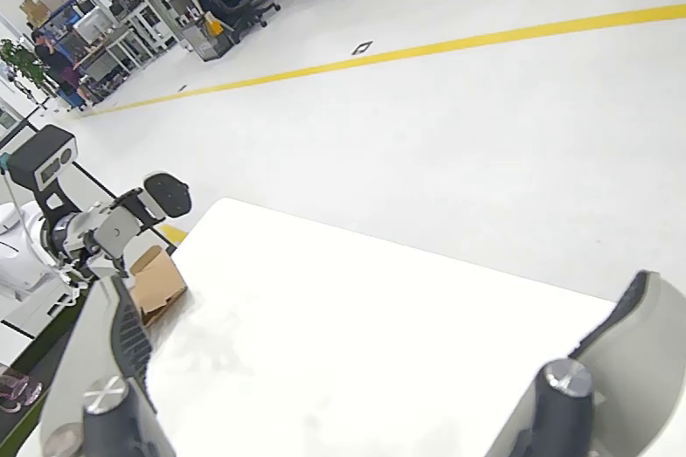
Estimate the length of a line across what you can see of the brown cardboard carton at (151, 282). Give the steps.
Real size ~ 8.6 cm
Opposite edges: (135, 262), (169, 305)
Size in the image = sqrt((169 - 135)**2 + (305 - 262)**2) = 55 px
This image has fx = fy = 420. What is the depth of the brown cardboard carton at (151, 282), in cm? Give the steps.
Distance from the camera = focal length * real size / size in the image = 420 * 8.6 / 55 = 65.7 cm
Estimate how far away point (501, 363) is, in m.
0.36
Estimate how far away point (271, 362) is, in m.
0.51
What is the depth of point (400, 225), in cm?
144.3
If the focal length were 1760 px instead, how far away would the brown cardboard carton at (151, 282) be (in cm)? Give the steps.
Distance from the camera = focal length * real size / size in the image = 1760 * 8.6 / 55 = 275.2 cm
